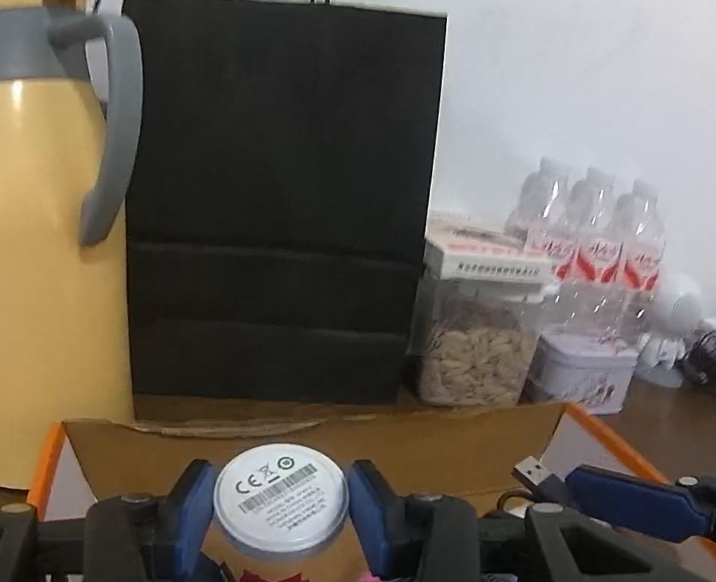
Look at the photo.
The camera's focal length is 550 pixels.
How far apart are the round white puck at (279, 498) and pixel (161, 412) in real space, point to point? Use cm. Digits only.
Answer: 32.4
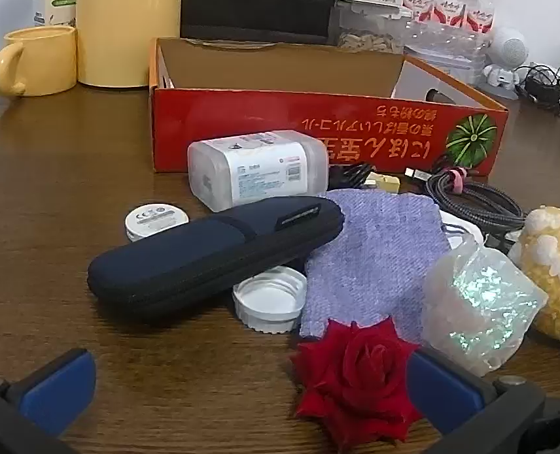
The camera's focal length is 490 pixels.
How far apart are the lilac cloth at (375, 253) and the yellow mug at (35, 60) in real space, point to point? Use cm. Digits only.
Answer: 47.4
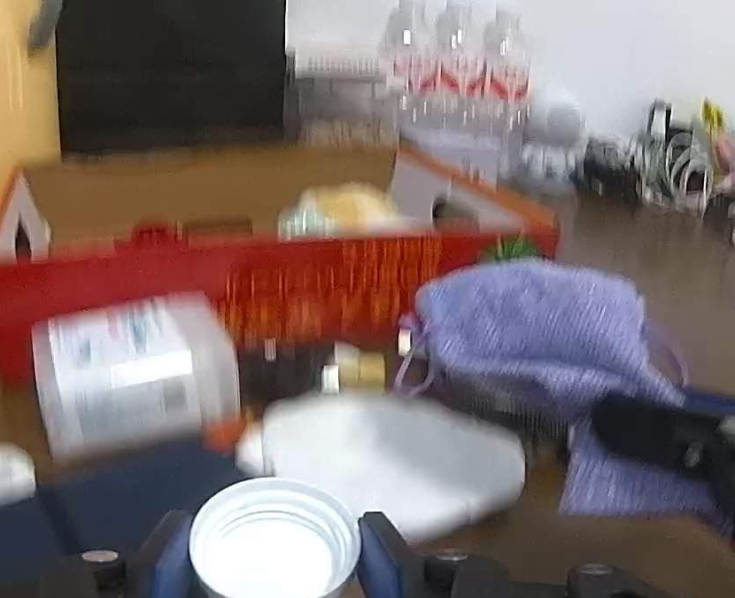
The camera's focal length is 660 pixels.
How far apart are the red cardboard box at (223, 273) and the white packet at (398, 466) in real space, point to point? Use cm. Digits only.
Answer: 13.0
